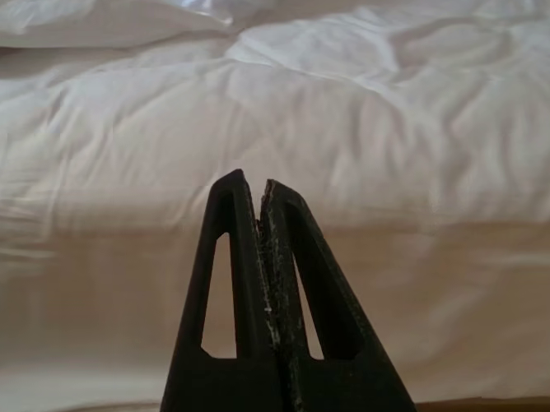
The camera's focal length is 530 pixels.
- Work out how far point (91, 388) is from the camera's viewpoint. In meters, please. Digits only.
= 0.494
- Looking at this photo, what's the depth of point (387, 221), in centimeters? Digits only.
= 41.5
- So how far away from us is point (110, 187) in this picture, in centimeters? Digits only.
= 40.3
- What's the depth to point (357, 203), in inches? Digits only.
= 16.2
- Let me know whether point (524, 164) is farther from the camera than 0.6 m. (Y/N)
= N
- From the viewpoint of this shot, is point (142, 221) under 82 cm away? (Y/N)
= Y
